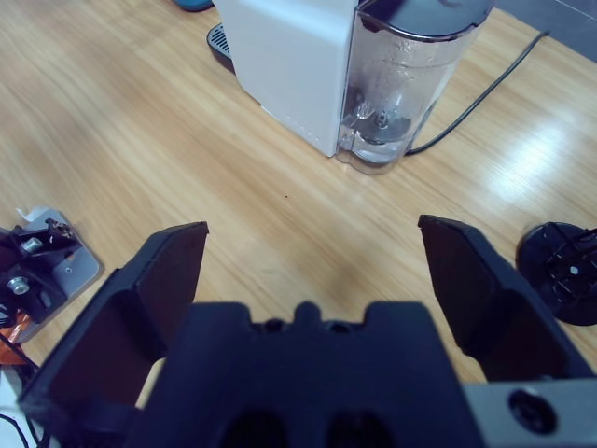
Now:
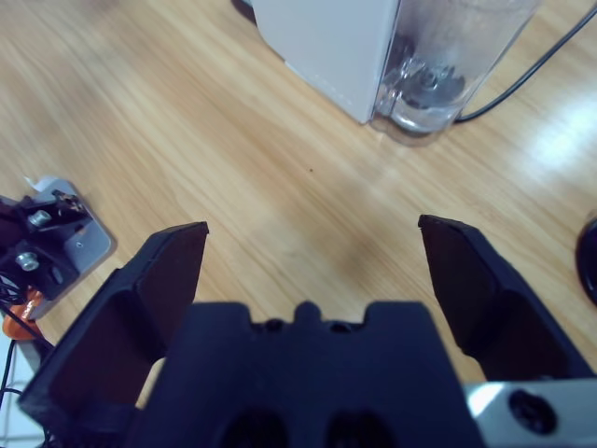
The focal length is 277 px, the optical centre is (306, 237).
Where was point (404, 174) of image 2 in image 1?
[367, 198]
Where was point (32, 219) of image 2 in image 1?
[25, 246]
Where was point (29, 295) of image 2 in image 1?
[18, 318]
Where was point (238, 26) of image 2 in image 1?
[219, 75]
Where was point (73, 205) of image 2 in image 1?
[64, 233]
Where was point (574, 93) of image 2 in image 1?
[506, 127]
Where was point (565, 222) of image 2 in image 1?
[505, 235]
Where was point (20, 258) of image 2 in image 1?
[12, 282]
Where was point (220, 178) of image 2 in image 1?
[204, 206]
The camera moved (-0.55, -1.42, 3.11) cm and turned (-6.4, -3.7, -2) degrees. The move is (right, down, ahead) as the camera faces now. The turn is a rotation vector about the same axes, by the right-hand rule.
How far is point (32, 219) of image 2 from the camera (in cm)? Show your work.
In image 1: (25, 246)
Lens distortion: too large to triangulate
Estimated depth ≈ 24.8 cm
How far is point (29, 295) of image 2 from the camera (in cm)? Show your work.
In image 1: (18, 318)
Lens distortion: too large to triangulate
Estimated depth ≈ 25.0 cm
